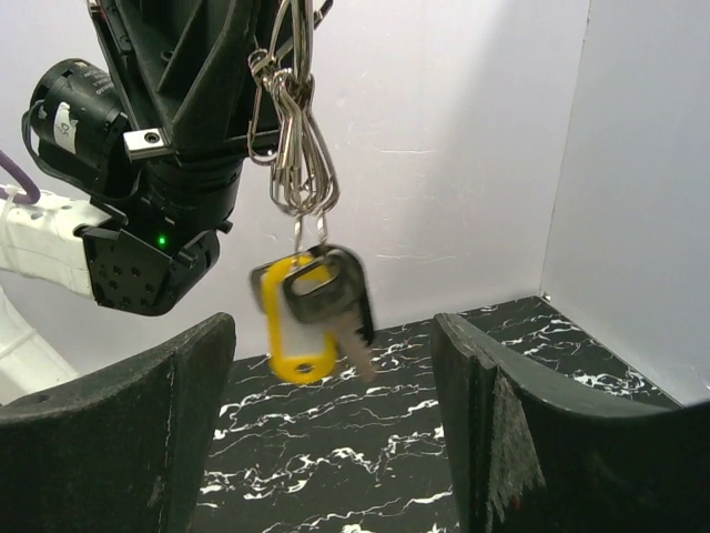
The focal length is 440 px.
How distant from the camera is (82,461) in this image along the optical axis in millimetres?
62

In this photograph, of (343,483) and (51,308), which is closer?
(343,483)

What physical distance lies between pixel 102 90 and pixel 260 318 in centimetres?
57.5

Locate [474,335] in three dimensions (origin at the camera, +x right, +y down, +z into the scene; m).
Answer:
(0.031, 0.017, 0.116)

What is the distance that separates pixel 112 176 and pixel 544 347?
725mm

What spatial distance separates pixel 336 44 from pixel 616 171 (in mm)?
496

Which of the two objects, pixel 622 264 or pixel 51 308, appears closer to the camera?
pixel 51 308

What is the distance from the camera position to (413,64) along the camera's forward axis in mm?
665

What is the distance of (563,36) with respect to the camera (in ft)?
2.334

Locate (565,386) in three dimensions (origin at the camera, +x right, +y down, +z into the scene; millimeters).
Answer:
(39, 22, 81)

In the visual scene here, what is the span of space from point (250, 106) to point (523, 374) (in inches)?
5.68

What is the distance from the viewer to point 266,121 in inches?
7.03

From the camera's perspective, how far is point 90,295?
30.8 cm

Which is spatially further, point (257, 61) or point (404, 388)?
point (404, 388)

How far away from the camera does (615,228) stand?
739mm

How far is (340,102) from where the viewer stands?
0.660 meters

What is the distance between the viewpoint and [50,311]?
0.680 metres
